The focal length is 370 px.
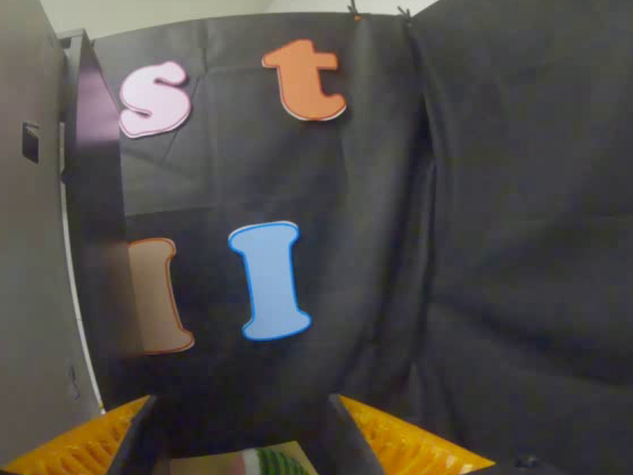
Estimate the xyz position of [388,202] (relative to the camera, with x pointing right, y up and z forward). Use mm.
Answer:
(174, 96, 875)

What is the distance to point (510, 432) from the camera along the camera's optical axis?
2.115 feet

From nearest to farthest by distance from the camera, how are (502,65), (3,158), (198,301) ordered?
(3,158)
(502,65)
(198,301)

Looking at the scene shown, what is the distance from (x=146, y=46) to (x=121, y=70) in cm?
11.1

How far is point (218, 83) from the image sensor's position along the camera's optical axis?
0.871 meters

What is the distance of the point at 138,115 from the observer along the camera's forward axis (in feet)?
2.740

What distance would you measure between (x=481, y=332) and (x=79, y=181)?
82.4 centimetres

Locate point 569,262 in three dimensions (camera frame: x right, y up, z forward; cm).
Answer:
(46.4, -4.3, 56.1)

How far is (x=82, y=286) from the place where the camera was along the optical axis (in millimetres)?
349

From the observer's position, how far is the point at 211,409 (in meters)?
0.854

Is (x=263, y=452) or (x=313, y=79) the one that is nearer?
(x=263, y=452)

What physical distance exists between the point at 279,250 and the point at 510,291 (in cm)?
53.1

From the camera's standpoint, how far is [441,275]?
871 millimetres

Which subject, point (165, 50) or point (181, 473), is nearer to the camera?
point (181, 473)

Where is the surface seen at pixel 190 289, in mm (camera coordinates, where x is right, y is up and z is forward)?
(-298, -143, 846)

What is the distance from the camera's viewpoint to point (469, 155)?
2.564ft

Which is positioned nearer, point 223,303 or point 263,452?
point 263,452

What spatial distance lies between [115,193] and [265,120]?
17.66 inches

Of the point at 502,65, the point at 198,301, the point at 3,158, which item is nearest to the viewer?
the point at 3,158

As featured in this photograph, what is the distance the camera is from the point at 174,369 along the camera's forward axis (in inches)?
32.90

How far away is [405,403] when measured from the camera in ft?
3.086

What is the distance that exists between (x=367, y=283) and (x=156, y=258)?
0.508m

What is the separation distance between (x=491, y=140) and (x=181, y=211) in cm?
73.1
